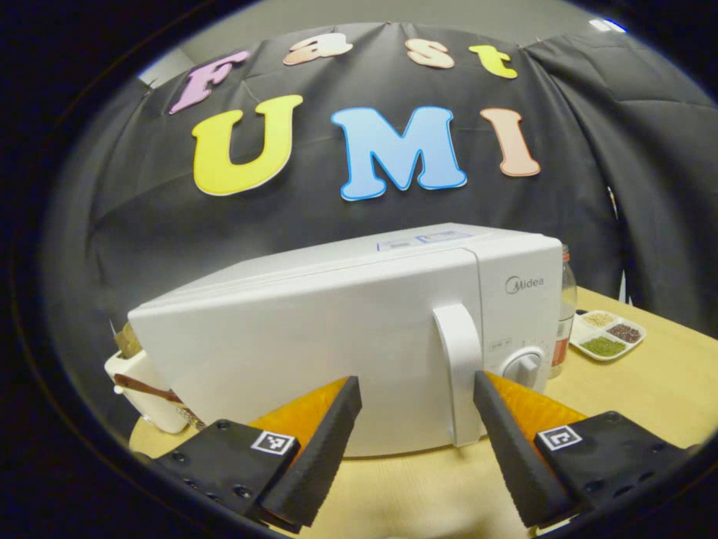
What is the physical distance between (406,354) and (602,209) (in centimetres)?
99.5

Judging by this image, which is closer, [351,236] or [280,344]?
[280,344]

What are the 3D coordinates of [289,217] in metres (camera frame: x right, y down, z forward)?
(-0.176, -0.144, 0.588)

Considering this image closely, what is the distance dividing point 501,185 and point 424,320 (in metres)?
0.689

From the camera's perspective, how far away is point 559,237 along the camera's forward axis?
2.063 feet

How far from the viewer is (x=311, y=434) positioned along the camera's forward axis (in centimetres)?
8.4

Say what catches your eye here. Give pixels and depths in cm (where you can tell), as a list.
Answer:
- white microwave oven [319, 329]: 16.1 cm
- wooden table [654, 382]

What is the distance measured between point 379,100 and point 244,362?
2.571 ft

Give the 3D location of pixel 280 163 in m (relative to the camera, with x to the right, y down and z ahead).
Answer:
(-0.221, -0.308, 0.577)

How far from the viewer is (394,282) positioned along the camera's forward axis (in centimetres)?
15.1

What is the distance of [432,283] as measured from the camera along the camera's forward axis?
150 millimetres

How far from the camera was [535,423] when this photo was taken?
6.6 cm

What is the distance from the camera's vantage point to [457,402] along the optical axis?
0.136 m

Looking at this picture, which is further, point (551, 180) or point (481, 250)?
point (551, 180)

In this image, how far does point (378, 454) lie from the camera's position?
0.202 m

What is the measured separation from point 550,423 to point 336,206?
61.4 centimetres

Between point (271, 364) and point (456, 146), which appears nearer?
point (271, 364)

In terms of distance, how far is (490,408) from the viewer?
93mm
